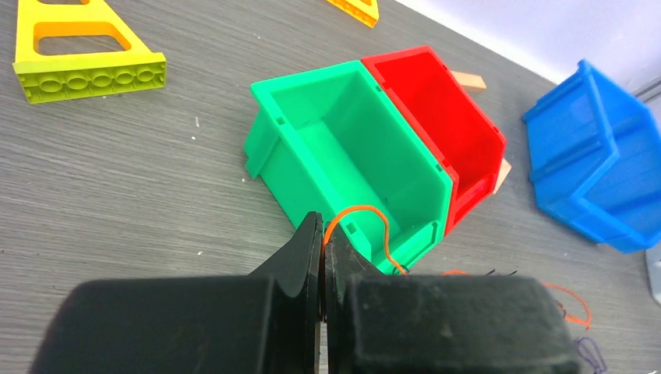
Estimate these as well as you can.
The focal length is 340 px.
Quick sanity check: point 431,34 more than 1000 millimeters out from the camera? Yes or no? No
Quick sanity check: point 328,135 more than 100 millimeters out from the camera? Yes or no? Yes
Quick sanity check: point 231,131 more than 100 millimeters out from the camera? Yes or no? Yes
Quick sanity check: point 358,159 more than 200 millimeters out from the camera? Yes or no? Yes
